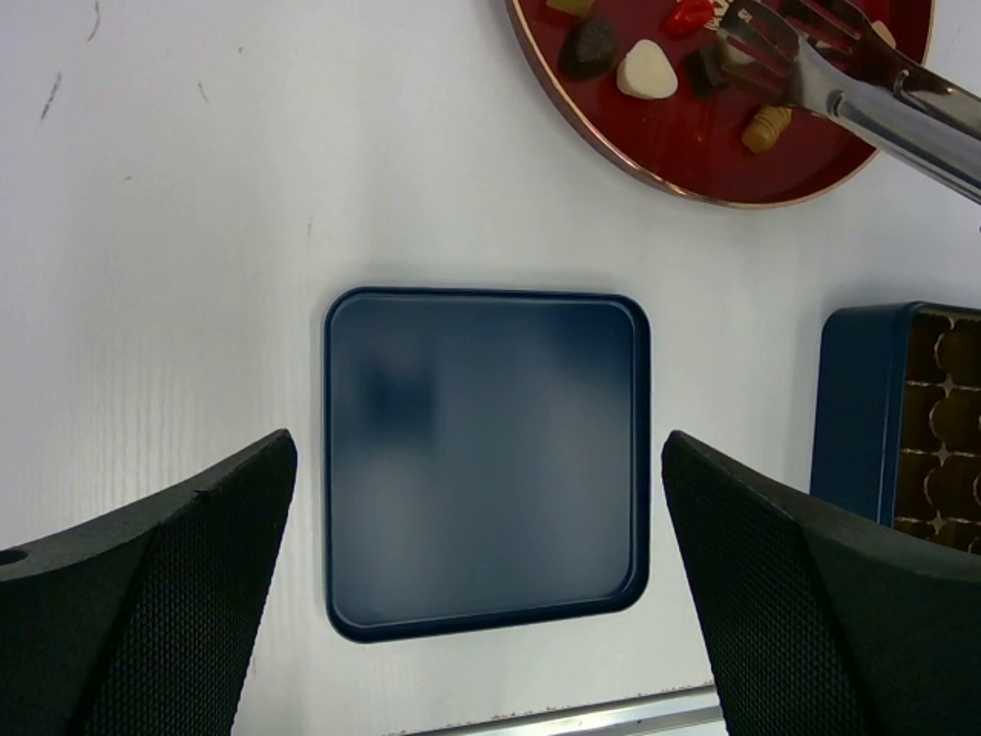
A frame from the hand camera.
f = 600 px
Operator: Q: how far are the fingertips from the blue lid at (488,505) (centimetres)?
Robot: Roughly 19.4cm.
